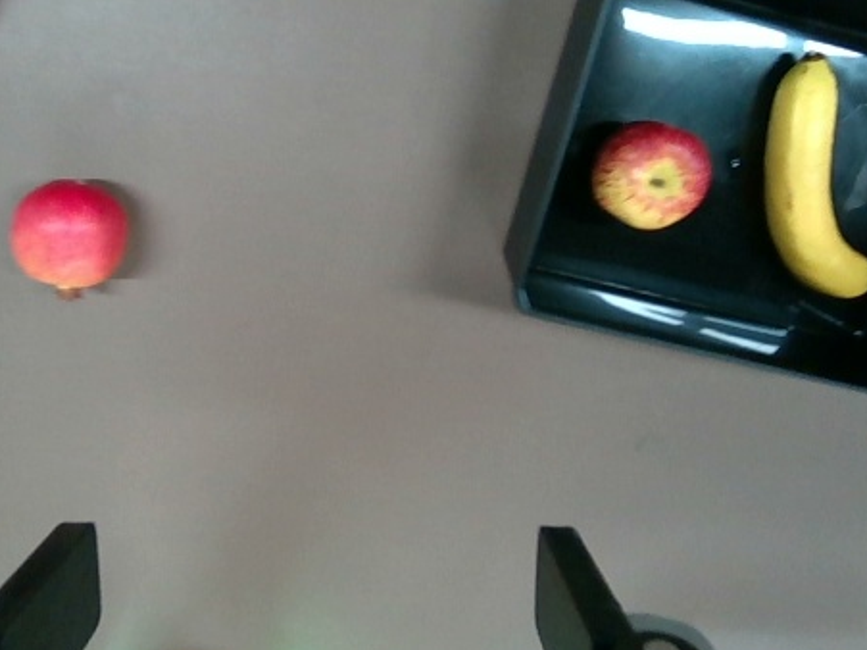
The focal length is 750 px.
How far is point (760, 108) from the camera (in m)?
0.55
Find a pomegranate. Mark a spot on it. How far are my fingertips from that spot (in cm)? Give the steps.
Where the fingertips would meet: at (316, 565), depth ~ 16.4 cm
Pomegranate: at (72, 235), depth ~ 51.0 cm
Ahead = object depth - fingertip depth = 51.0 - 16.4 = 34.6 cm
Right of the fingertips ~ -19.0 cm
Down from the fingertips ~ -9.5 cm
Distance = sqrt(ahead**2 + right**2 + down**2) = sqrt(34.6**2 + (-19.0)**2 + (-9.5)**2) = 40.6 cm
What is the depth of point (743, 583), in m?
0.66
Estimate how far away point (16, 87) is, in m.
0.55
